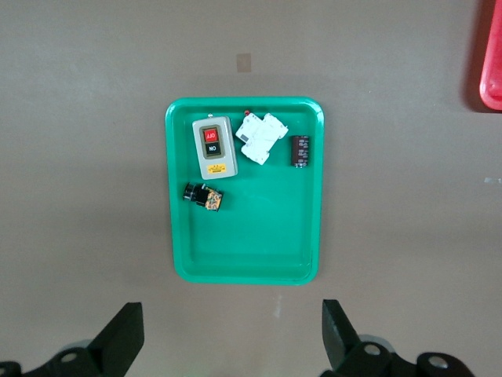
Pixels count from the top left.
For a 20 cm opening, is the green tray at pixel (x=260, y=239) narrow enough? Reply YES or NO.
NO
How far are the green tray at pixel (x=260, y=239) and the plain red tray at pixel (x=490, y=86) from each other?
approx. 45.3 cm
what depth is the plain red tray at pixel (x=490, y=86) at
approx. 47.7 cm
